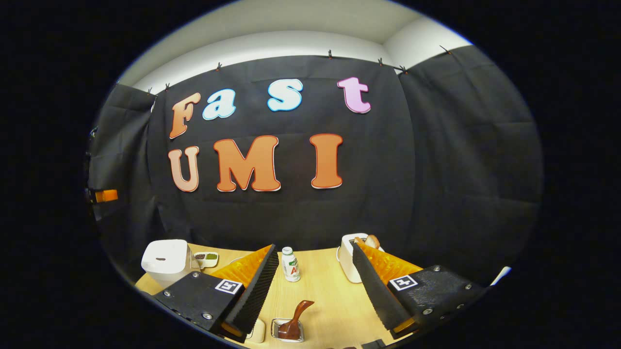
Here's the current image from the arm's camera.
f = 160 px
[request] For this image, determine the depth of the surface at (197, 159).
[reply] approximately 71.9 cm
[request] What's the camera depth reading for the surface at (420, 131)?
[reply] approximately 70.7 cm
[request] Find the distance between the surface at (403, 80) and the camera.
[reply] approximately 73.2 cm
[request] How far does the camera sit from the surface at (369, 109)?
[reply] approximately 76.1 cm
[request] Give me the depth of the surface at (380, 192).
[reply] approximately 81.4 cm
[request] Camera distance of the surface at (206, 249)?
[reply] approximately 68.6 cm
